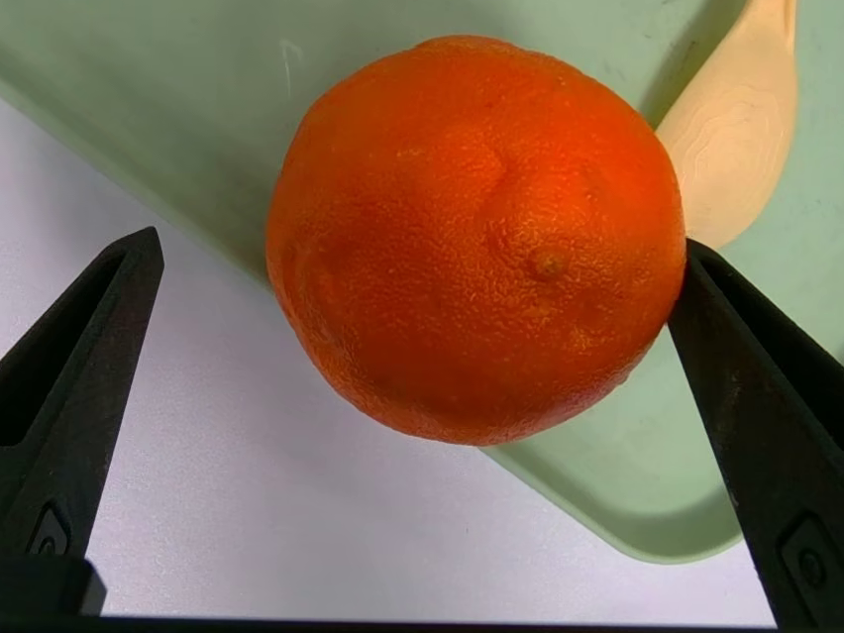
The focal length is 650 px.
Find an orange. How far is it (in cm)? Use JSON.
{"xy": [476, 243], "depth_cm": 8.5}
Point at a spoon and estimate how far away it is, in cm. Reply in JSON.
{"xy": [727, 126], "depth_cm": 15.7}
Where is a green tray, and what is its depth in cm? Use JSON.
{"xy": [159, 32], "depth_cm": 14.4}
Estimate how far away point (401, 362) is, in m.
0.098
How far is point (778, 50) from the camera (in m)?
0.154
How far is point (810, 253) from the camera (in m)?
0.183
